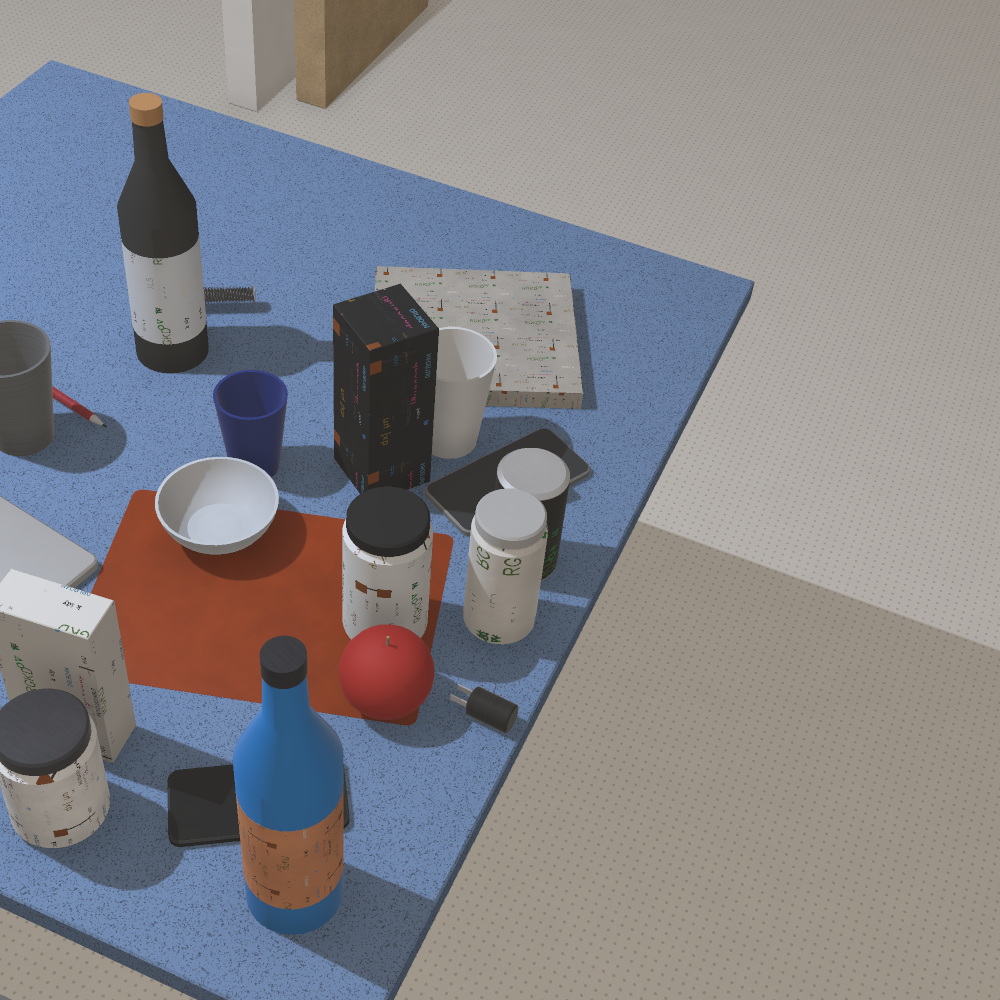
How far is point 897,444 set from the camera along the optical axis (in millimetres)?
2915

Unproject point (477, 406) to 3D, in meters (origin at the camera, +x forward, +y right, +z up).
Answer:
(1.456, -0.022, 0.092)

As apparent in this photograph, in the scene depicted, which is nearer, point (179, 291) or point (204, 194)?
point (179, 291)

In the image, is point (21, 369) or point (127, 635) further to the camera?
point (21, 369)

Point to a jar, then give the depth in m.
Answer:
[505,566], 1.261 m

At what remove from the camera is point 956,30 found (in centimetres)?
409.8

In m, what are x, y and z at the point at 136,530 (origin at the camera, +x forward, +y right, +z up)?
(1.406, -0.344, -0.029)

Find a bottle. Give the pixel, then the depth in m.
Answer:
[290, 800], 1.001 m

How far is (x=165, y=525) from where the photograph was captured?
1.358 m

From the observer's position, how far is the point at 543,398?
1557 millimetres

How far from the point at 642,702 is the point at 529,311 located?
0.984 m

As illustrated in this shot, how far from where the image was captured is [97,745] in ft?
3.726

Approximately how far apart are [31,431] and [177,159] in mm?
528

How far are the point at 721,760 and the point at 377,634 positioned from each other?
4.092 ft

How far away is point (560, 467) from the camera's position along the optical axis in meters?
1.334

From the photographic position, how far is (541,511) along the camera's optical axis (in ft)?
4.148

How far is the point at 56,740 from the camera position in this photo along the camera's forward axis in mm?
1104

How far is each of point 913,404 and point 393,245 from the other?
158.8 cm

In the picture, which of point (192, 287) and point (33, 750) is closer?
point (33, 750)
